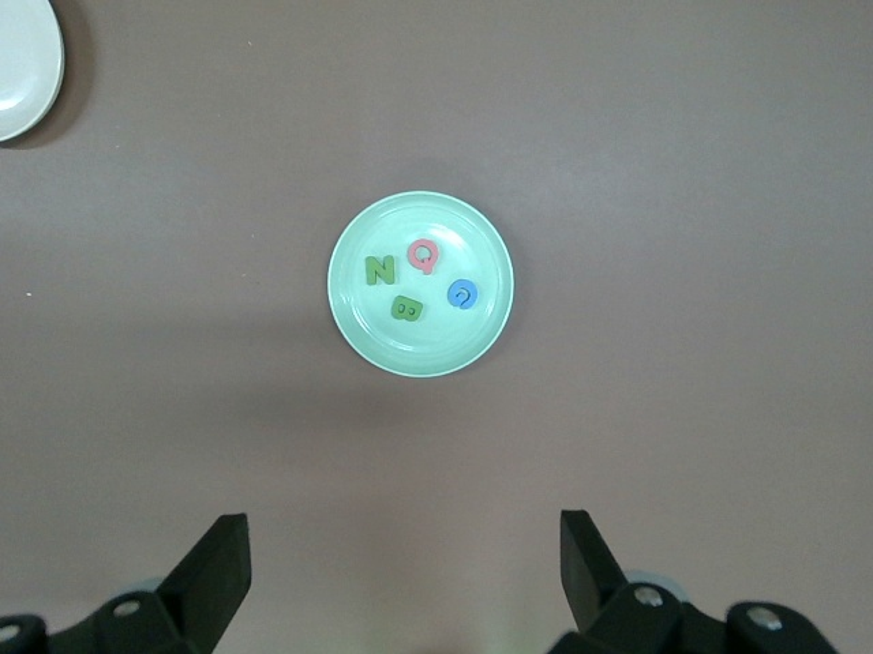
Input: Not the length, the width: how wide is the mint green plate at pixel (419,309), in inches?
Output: I'd put it at 7.7 in.
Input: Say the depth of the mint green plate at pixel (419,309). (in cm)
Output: Roughly 58.5 cm.
